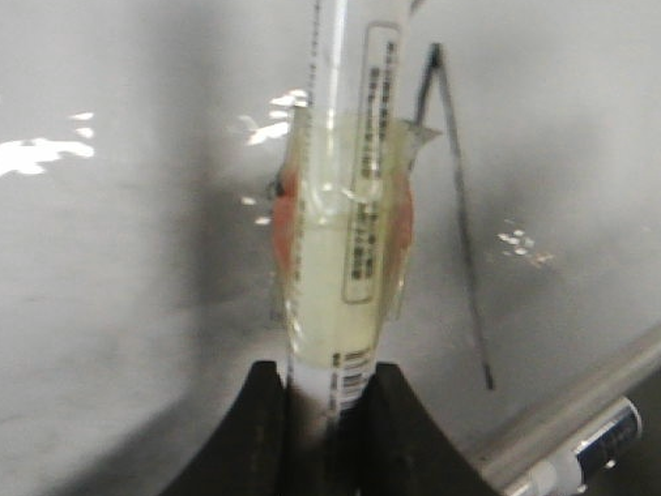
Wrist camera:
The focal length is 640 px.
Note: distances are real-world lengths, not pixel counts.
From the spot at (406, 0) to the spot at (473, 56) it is 9.2 centimeters.
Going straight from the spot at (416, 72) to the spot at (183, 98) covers 6.9 centimeters.
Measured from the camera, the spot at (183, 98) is 12.6 centimeters away.
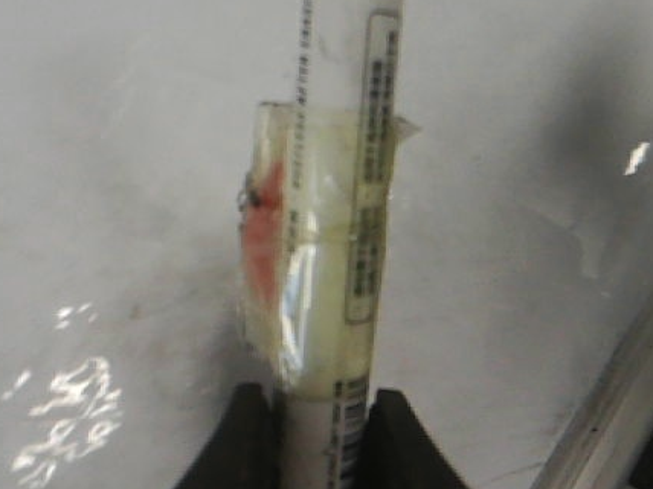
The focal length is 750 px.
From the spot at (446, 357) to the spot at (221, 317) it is 6.0 centimeters.
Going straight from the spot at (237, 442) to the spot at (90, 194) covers 7.3 centimeters.
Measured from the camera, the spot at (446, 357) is 18.5 centimeters away.
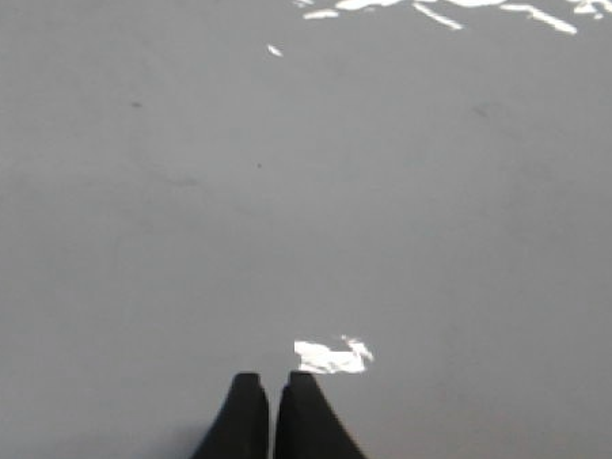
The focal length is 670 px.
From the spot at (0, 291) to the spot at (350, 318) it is 7.6 centimeters.
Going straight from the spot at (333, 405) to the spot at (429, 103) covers 7.1 centimeters.
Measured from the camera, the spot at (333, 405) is 14.4 centimeters away.
